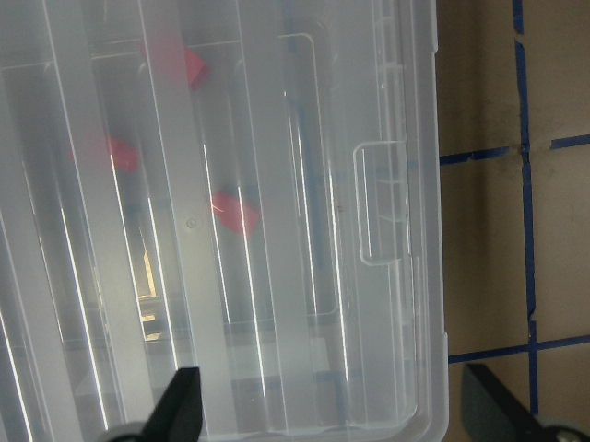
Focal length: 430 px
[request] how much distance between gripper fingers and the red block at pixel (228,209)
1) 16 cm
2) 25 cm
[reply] 2) 25 cm
